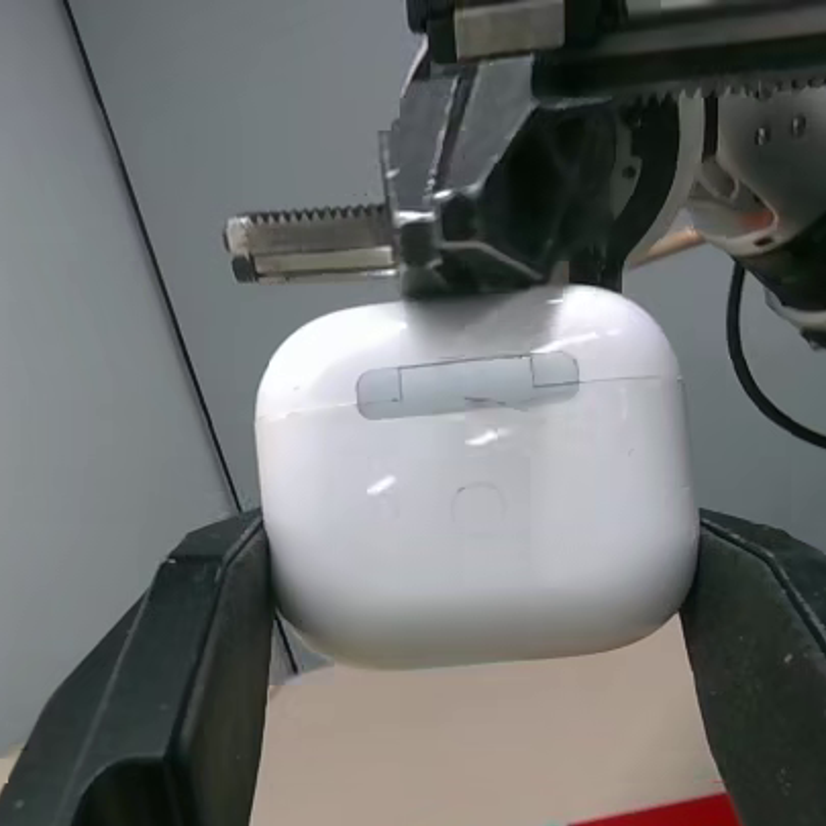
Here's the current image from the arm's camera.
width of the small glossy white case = 5 cm.
